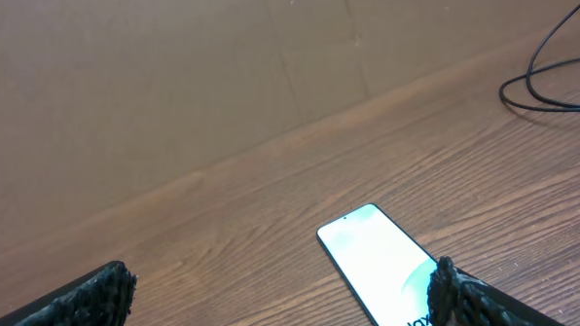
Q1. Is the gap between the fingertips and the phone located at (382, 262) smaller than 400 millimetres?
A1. Yep.

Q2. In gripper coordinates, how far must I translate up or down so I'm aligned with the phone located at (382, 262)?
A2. Down: 132 millimetres.

